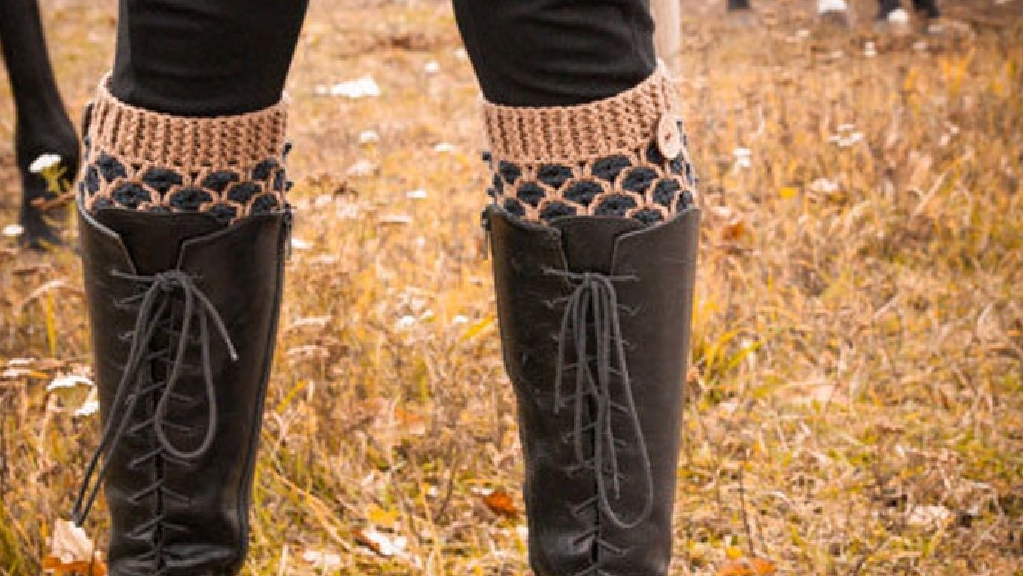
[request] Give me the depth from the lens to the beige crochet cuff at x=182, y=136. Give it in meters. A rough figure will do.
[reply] 1.38 m.
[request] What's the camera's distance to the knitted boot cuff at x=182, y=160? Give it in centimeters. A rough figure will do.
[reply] 139 cm.
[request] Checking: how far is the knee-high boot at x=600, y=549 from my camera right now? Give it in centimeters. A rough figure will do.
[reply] 141 cm.
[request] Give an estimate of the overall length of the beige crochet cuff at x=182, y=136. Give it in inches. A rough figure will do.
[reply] 5 in.
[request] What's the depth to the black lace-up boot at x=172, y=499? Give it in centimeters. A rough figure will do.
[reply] 143 cm.
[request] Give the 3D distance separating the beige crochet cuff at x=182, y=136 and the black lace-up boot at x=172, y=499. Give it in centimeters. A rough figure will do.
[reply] 22 cm.
